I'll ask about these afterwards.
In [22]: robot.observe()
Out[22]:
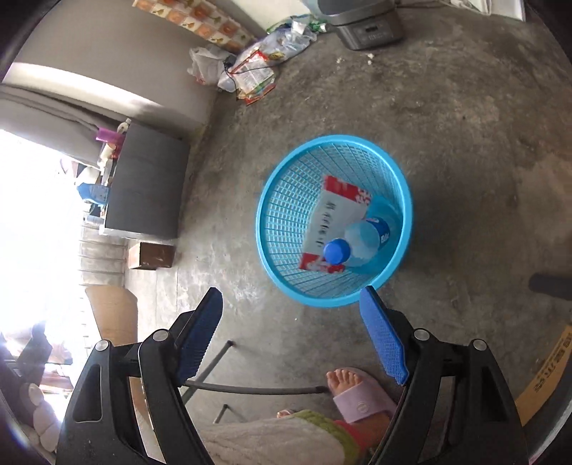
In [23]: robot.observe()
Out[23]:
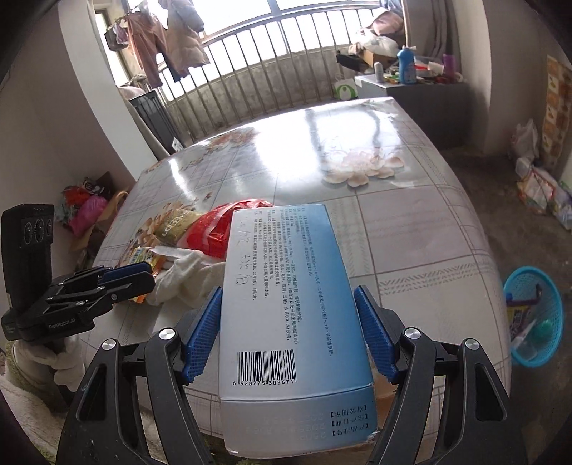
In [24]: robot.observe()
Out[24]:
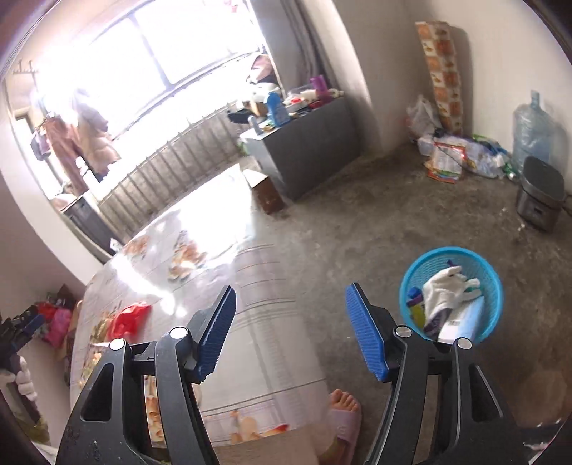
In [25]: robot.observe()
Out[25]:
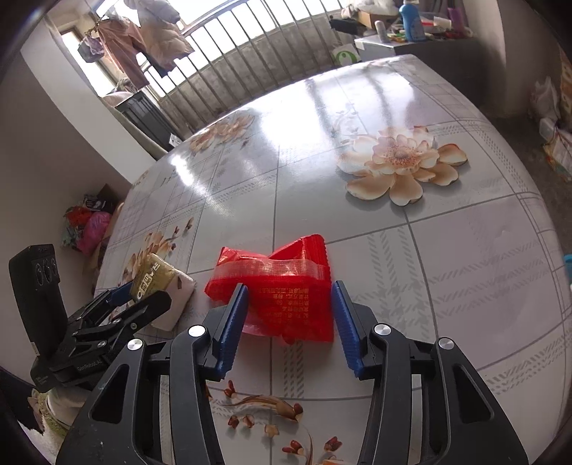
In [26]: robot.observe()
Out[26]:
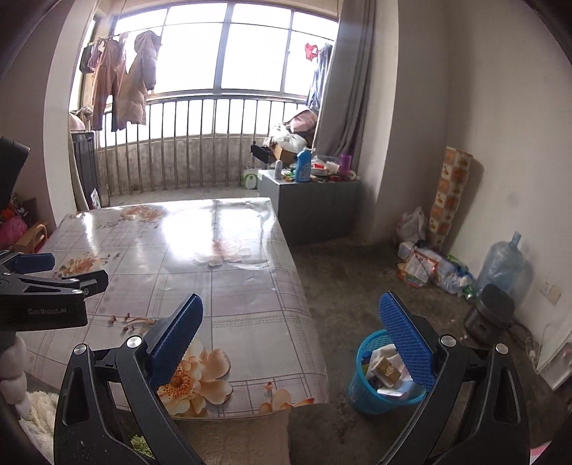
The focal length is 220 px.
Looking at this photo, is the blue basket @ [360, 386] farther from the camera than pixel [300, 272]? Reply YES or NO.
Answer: NO
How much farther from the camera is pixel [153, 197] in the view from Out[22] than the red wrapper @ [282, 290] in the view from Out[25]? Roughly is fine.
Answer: 799 mm
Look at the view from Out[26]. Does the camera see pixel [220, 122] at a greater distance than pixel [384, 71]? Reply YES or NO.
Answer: YES
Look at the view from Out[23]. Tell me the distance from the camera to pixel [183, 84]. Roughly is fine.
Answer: 1702 mm
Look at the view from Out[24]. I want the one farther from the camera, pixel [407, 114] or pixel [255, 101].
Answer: Pixel [255, 101]
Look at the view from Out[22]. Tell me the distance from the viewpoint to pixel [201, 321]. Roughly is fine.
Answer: 85 mm
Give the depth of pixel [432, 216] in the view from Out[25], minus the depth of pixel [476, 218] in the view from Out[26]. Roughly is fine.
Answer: -988 mm
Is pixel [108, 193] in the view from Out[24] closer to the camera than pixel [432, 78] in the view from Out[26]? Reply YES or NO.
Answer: NO
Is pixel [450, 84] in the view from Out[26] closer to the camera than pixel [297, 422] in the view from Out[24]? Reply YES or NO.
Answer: NO
